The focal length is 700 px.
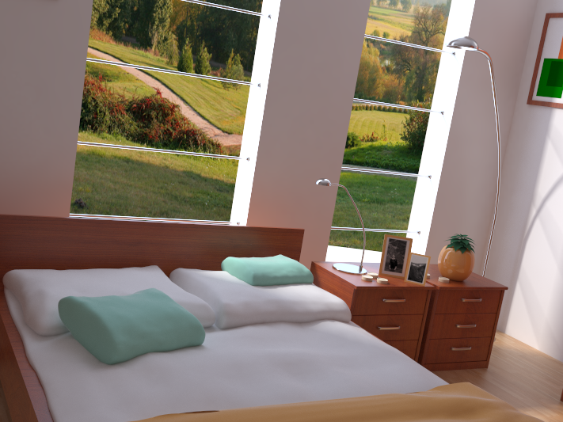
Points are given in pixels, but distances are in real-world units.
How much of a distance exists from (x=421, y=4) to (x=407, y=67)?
512mm

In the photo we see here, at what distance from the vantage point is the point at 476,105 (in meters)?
4.09

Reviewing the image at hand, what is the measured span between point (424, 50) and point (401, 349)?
3.24 metres

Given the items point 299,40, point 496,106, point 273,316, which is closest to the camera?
point 273,316

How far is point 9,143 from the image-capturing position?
9.52ft

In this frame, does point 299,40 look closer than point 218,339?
No

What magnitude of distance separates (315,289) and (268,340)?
0.49 meters

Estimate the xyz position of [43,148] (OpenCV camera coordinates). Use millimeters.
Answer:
(-1025, -270, 2975)

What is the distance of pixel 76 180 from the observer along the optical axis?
5.16 m

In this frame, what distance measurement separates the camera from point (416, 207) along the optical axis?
13.9 feet

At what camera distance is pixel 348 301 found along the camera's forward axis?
3094 millimetres

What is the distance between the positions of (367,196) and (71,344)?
4.06 m

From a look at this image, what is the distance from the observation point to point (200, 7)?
208 inches

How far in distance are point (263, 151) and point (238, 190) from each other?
270 millimetres

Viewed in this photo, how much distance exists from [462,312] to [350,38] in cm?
147

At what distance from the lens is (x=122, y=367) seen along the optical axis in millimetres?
2096

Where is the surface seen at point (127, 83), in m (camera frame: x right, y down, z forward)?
(-1.15, -0.95, 5.18)

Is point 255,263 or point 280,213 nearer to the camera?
point 255,263

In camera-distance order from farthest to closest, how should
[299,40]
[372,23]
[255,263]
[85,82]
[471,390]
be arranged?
1. [372,23]
2. [85,82]
3. [299,40]
4. [255,263]
5. [471,390]

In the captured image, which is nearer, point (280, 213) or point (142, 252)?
point (142, 252)

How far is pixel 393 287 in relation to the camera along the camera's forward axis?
3149 millimetres

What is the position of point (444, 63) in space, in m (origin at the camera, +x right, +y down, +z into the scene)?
(0.94, -0.85, 4.09)

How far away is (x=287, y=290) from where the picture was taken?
2926 mm
